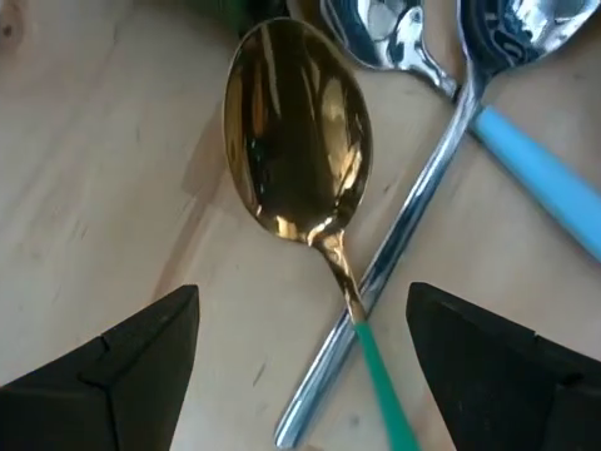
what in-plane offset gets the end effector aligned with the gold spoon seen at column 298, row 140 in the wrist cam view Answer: The move is 0.2 cm left and 4.1 cm up.
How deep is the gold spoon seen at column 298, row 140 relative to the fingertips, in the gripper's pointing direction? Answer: I'd say 1.1 cm.
